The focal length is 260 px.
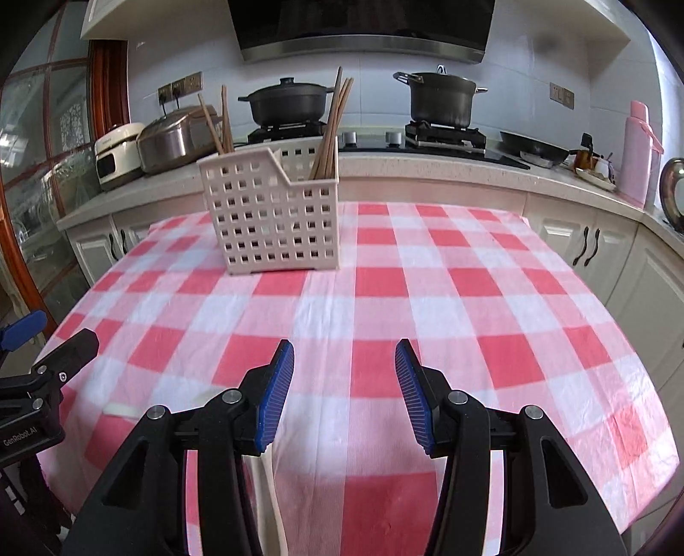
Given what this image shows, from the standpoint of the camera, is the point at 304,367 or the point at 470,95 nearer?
the point at 304,367

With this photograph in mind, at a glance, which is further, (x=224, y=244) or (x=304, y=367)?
(x=224, y=244)

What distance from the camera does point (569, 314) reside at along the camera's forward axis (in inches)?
8.83

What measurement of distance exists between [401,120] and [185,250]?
36.73 inches

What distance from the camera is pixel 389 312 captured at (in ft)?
0.822

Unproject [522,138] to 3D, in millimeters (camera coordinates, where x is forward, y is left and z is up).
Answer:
(704, -662, 535)

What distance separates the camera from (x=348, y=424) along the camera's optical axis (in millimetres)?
161

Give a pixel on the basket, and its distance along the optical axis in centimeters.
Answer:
(278, 218), 27.1 centimeters

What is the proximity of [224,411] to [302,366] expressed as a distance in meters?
0.138

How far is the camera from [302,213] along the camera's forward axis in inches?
10.60

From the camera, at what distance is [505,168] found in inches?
17.92

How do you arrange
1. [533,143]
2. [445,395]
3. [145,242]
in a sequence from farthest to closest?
[533,143], [145,242], [445,395]

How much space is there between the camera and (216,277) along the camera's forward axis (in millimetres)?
315

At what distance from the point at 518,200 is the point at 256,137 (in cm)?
69.5

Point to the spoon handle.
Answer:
[116,409]

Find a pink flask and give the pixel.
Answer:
[637, 150]

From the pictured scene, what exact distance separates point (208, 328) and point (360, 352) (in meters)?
0.152

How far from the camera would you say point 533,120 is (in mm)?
799

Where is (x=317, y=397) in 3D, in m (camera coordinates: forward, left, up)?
(0.178, 0.019, -0.084)

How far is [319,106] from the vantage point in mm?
635
